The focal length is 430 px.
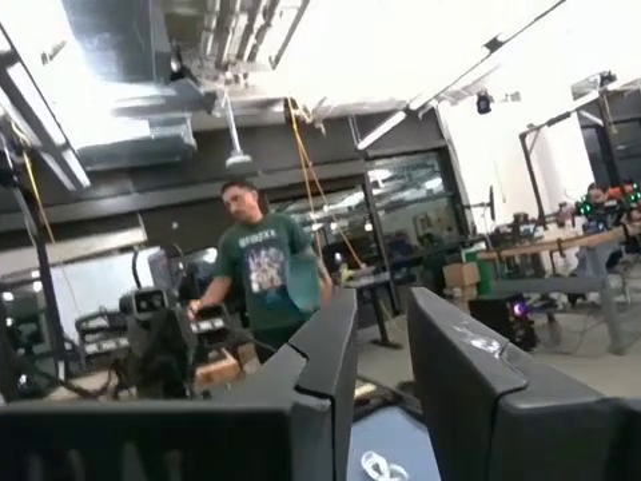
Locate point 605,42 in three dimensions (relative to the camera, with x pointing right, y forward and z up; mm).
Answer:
(2950, 4215, 2053)

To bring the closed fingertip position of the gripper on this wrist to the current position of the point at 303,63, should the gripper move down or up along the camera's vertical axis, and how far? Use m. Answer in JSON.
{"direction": "up", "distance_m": 1.572}

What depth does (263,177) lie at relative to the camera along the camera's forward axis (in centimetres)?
452.5

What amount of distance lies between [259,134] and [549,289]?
10.370 feet

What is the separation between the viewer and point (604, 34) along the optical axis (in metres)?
4.037

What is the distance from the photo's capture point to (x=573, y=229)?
326.6cm

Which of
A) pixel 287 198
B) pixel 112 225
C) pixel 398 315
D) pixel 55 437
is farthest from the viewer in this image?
pixel 398 315

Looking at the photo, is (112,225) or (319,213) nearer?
(112,225)

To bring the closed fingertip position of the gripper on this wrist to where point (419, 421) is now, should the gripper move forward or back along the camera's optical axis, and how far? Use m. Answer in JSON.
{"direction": "forward", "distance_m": 0.584}

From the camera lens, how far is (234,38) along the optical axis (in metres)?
3.385

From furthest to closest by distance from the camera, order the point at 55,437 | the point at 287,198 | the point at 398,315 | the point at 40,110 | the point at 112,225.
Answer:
the point at 398,315 → the point at 287,198 → the point at 112,225 → the point at 40,110 → the point at 55,437

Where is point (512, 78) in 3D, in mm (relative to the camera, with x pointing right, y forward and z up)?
(2199, 4778, 1862)

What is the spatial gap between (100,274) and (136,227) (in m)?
0.504

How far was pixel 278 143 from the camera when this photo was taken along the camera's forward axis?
467.4cm

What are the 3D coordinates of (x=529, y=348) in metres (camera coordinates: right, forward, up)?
(1.621, 3.245, -0.833)

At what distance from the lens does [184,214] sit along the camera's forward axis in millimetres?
4018

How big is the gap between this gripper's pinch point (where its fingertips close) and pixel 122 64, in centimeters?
335.8

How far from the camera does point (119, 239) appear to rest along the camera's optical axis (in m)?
3.762

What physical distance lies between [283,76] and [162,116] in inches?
43.99

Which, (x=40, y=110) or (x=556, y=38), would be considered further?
(x=556, y=38)

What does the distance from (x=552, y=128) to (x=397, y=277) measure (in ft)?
7.436

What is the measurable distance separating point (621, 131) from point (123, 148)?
206.79 inches

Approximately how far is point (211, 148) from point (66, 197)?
4.234ft

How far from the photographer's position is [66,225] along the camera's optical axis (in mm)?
3639

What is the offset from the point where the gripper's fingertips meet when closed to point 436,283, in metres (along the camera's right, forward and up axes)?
(1.400, 5.112, -0.511)

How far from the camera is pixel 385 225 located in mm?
5009

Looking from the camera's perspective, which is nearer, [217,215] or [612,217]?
[612,217]
